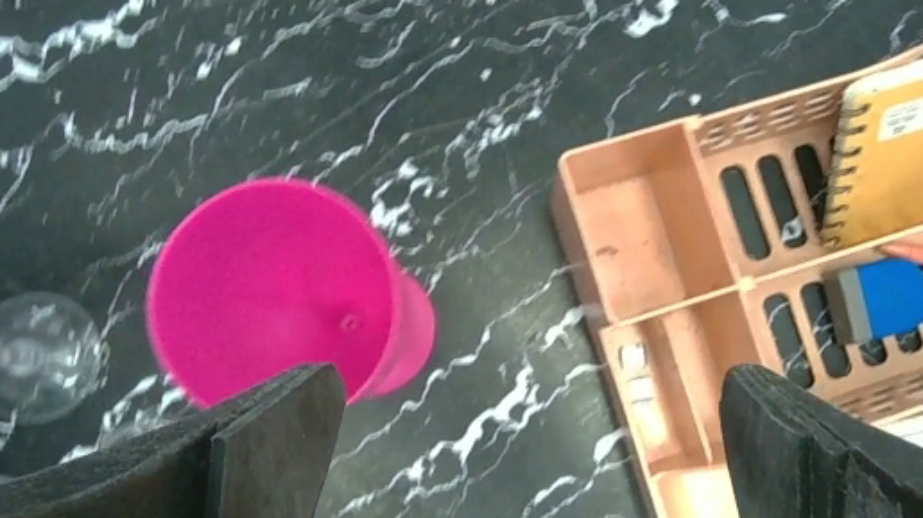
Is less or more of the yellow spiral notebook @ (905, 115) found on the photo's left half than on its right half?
Less.
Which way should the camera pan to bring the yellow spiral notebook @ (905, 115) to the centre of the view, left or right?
Right.
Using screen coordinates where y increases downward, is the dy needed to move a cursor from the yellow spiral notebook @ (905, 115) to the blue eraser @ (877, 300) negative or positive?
Positive.
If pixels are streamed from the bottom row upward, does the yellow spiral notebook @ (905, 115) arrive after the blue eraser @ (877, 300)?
Yes.
